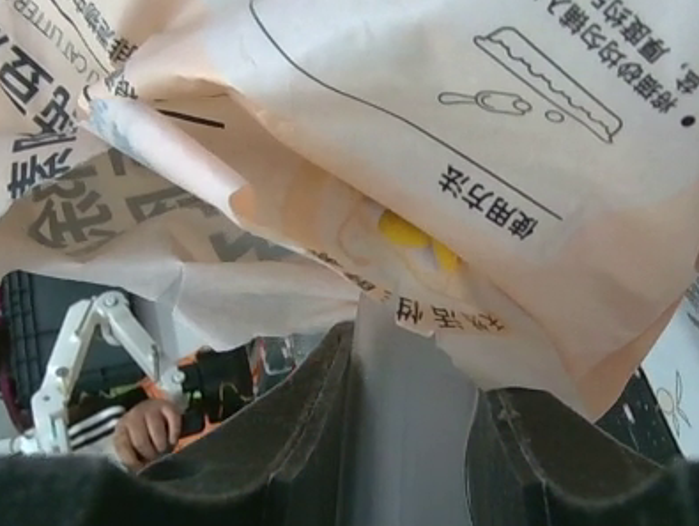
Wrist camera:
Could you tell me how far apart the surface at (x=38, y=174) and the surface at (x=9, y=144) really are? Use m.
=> 0.010m
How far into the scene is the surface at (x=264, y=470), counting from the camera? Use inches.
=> 2.9in
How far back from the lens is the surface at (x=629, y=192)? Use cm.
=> 9.0cm
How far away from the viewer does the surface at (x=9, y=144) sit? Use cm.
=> 12.8cm
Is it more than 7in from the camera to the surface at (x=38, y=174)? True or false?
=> false
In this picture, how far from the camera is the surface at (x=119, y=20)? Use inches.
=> 4.8in
